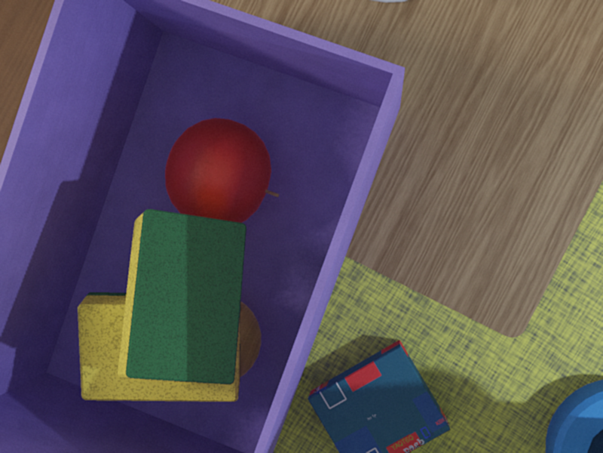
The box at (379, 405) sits 55.6 cm from the camera.
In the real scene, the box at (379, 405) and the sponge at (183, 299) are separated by 18.3 cm, point to point.
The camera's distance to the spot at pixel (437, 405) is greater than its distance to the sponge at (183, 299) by 10.0 cm.
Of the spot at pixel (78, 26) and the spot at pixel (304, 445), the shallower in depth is the spot at pixel (78, 26).
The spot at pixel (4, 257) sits 46.9 cm from the camera.
